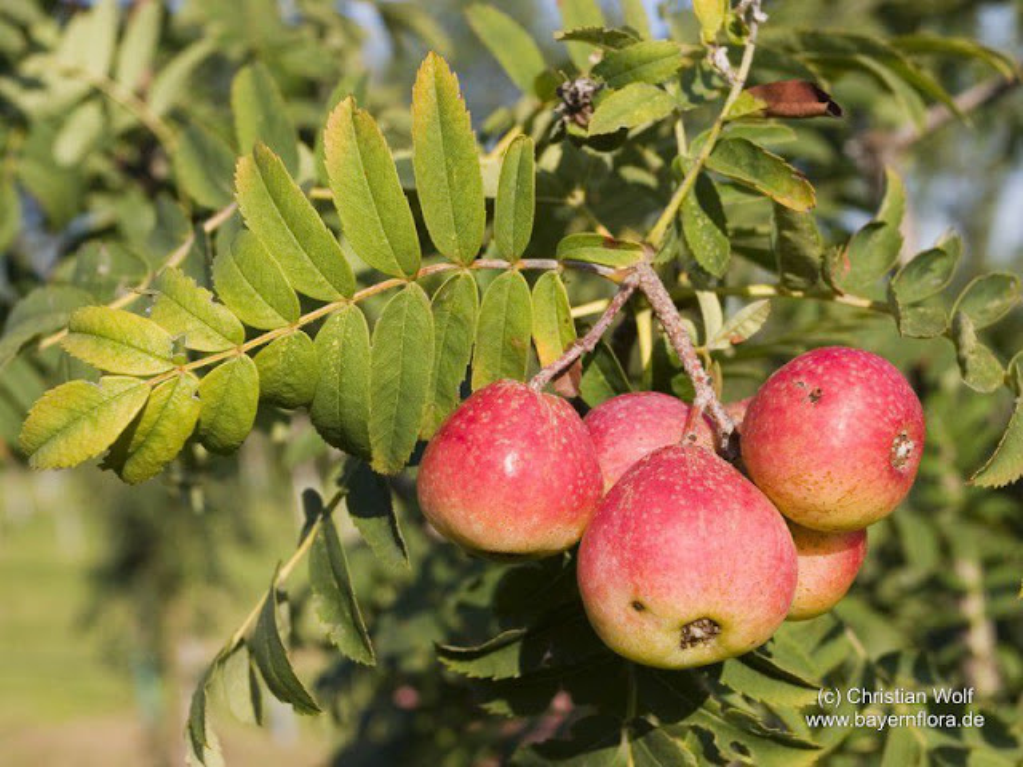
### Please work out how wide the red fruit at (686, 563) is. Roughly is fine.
Roughly 3 centimeters

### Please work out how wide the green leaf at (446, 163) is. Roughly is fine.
Roughly 1 centimeter

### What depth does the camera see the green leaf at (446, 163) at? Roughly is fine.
Roughly 23 centimeters

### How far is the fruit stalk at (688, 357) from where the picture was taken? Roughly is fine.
Roughly 22 centimeters

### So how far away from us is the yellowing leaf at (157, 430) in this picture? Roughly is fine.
Roughly 22 centimeters

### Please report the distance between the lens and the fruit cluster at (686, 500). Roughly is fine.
Roughly 20 centimeters

